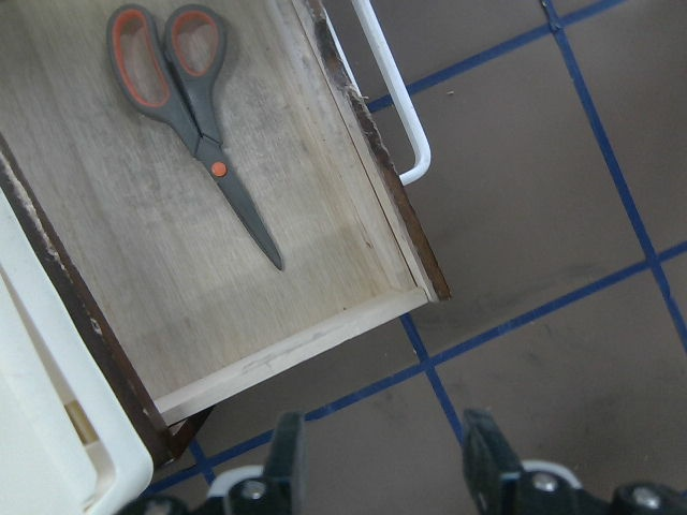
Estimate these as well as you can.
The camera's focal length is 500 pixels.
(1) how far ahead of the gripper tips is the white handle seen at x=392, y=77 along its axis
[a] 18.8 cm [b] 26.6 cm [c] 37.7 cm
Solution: [a]
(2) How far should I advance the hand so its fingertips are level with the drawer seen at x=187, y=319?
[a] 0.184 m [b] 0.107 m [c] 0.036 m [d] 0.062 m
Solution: [a]
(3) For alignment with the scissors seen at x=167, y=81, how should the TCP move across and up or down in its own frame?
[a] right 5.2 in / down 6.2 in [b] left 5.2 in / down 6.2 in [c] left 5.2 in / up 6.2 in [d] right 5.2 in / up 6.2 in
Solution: [c]
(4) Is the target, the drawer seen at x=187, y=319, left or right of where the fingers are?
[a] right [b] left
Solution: [b]
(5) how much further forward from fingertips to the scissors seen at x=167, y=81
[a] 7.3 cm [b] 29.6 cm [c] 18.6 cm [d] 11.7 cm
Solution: [c]
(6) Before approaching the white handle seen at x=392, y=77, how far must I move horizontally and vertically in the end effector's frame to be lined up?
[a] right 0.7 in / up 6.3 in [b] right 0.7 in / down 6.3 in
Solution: [a]
